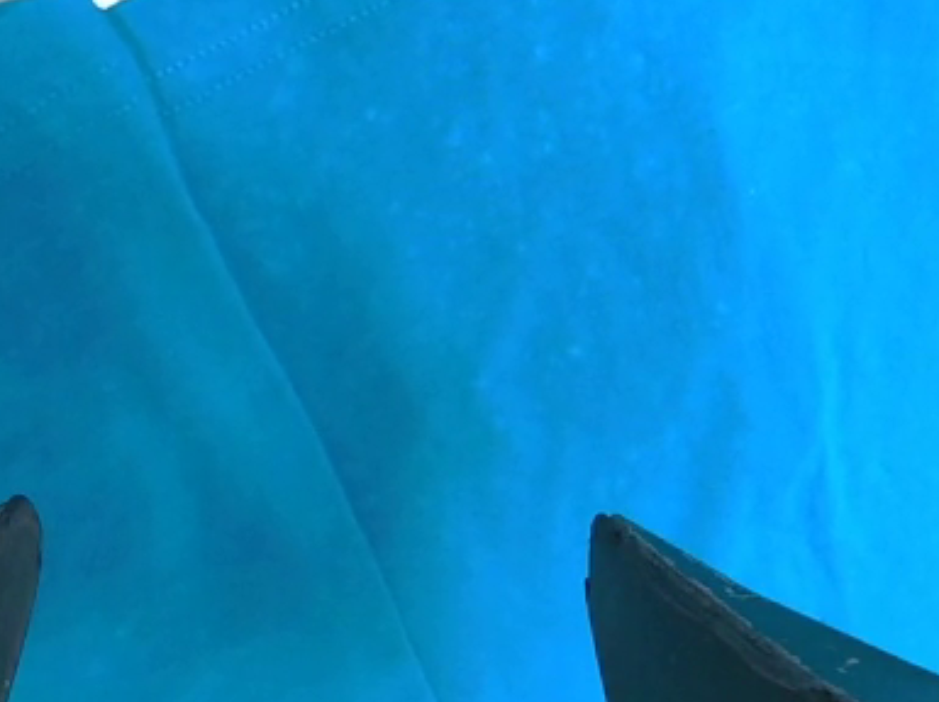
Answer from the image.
(1) Should the TCP slide left or right to align with the cloth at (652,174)?
Solution: Right.
(2) How far must the end effector move forward until its tips are level with the cloth?
Solution: 9.9 centimetres.
